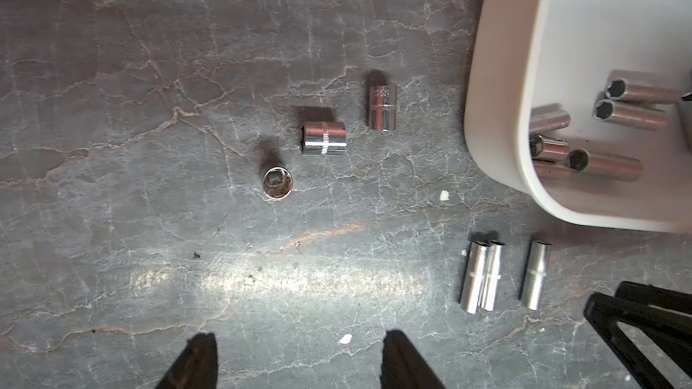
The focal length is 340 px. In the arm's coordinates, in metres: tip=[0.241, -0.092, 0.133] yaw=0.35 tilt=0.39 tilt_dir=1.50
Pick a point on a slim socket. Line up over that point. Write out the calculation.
Slim socket: at (635, 116)
Spot straight below the gripper: (266, 217)
Gap right in the image ≈ 0.260 m
Gap up in the image ≈ 0.060 m
Image right, in the arm's axes = (cos(yaw), sin(yaw)) = (cos(0.35), sin(0.35)) = (0.939, 0.343)
Image up, in the arm's axes = (-sin(yaw), cos(yaw)) = (-0.343, 0.939)
Move = gap right * image right + gap up * image up = 0.260 * (0.939, 0.343) + 0.060 * (-0.343, 0.939) = (0.224, 0.146) m
Goal = tip + move = (0.241, -0.092) + (0.224, 0.146) = (0.465, 0.054) m
Distance to move = sqrt(0.224^2 + 0.146^2) = 0.267 m
Lined up before the move (within 0.02 m)? 0.267 >= 0.02, so no
